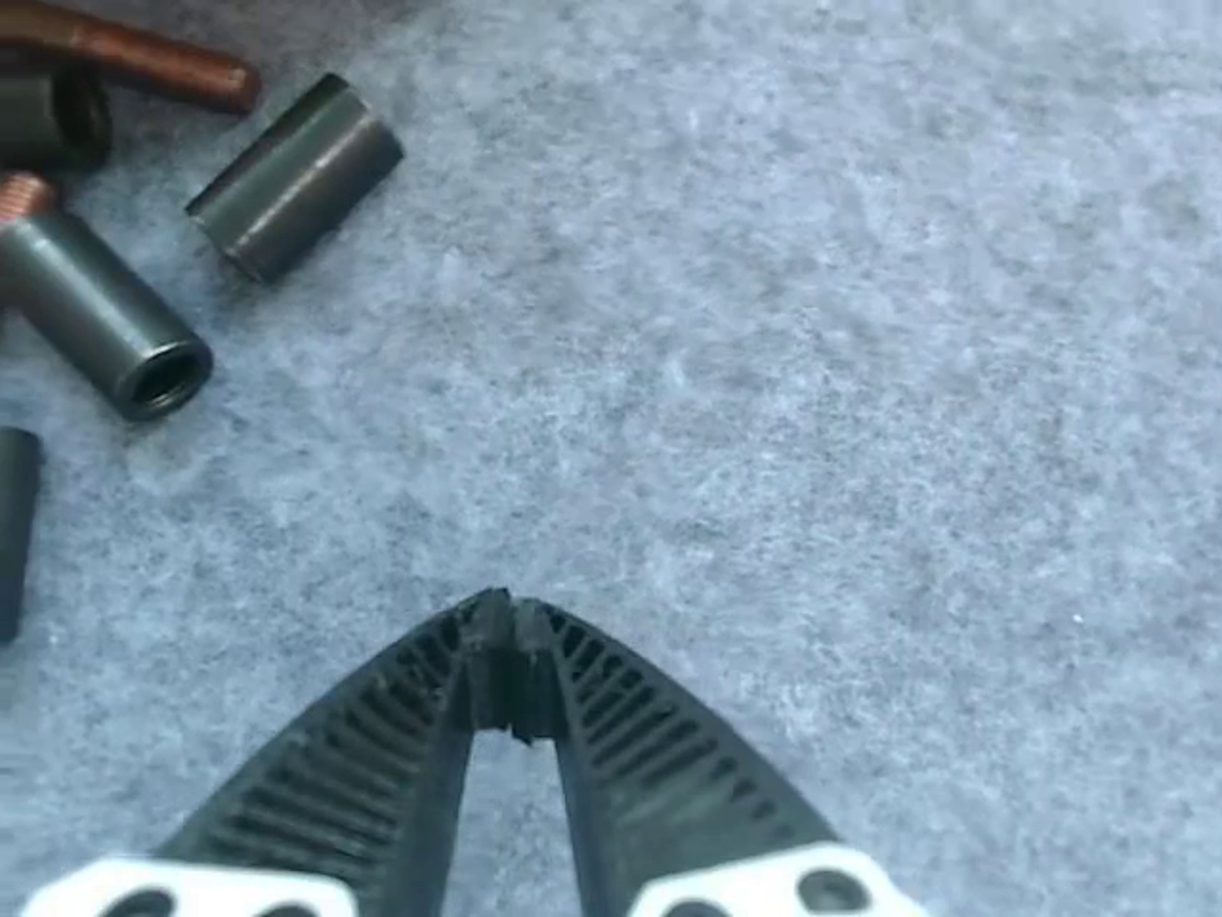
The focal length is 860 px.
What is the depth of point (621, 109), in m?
0.158
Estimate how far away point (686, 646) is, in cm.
14.1
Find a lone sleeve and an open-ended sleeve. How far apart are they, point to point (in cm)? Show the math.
Lone sleeve: at (296, 176), depth ≈ 14.1 cm
Open-ended sleeve: at (96, 316), depth ≈ 13.8 cm
Offset across the image ≈ 3.9 cm
Depth offset = 14.1 − 13.8 = 0.3 cm
Straight-line distance = √(offset across the image² + depth offset²) = √(3.9² + 0.3²) = 3.9 cm
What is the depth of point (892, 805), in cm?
13.6
